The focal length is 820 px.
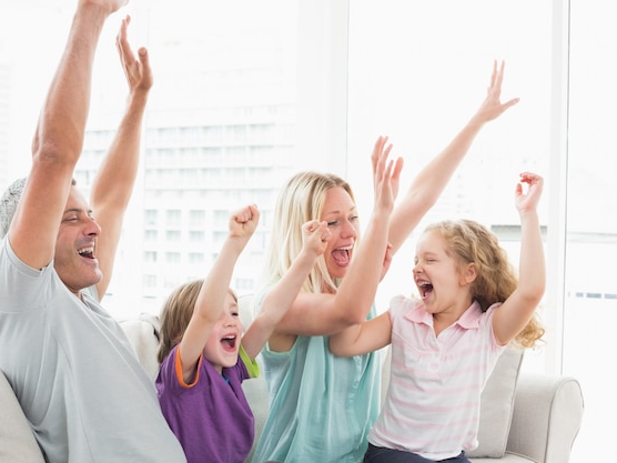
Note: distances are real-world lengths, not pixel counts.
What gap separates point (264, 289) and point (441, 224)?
1.76 ft

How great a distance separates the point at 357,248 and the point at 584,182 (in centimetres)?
164

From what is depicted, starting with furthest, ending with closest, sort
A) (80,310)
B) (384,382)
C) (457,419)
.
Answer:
(384,382), (457,419), (80,310)

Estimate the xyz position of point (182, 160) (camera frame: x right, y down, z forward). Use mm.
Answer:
(-706, -398, 4619)

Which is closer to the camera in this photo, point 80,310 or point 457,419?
point 80,310

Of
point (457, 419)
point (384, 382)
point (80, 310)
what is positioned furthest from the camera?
point (384, 382)

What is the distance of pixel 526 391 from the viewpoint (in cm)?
270

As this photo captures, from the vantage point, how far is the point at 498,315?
2.23 m

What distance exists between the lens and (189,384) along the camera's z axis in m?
2.01

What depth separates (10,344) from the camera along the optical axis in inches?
71.4

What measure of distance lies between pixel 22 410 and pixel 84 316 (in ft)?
0.81

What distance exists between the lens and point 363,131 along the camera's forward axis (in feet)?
13.5

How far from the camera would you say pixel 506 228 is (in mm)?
3749

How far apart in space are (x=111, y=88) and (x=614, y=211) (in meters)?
2.82

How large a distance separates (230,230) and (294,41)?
8.70ft

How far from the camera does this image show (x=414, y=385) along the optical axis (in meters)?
2.22

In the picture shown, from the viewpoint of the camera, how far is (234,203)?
4.50 meters

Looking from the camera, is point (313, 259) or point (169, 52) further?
point (169, 52)

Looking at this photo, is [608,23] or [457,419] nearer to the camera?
[457,419]

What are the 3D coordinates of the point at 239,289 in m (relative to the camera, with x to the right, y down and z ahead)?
(-0.37, 0.31, 4.45)

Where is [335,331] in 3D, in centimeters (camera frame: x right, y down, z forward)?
(7, 26, 215)

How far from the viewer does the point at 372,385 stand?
7.67 feet

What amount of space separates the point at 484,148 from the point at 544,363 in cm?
100
